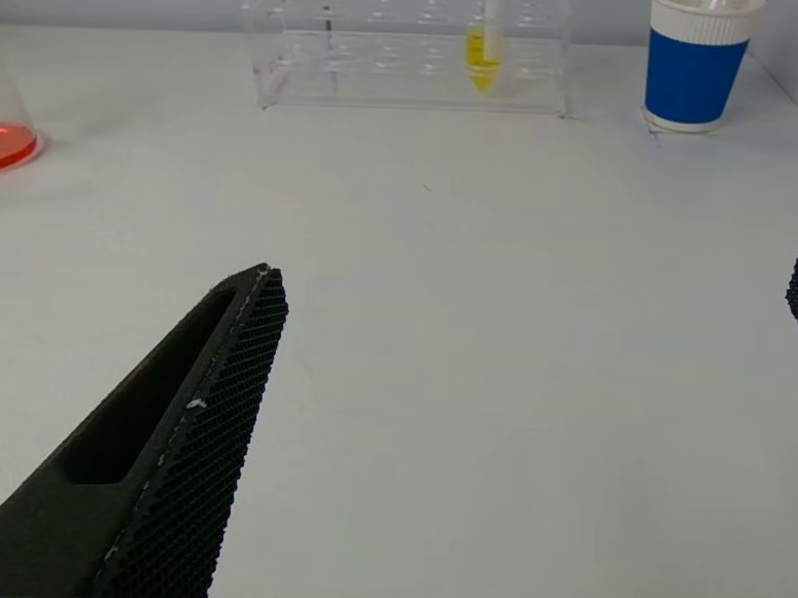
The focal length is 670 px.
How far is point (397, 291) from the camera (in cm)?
34.4
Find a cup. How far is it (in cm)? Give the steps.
Pixel: (698, 34)
Endpoints: (649, 53), (740, 59)
Apparent size = √((740 - 649)² + (59 - 53)²) = 91 px
Physical size ≈ 6.3 cm
Depth = focal length × physical size / apparent size = 670 × 6.3 / 91 = 46.4 cm
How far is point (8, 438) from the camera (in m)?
0.264
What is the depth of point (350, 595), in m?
0.220
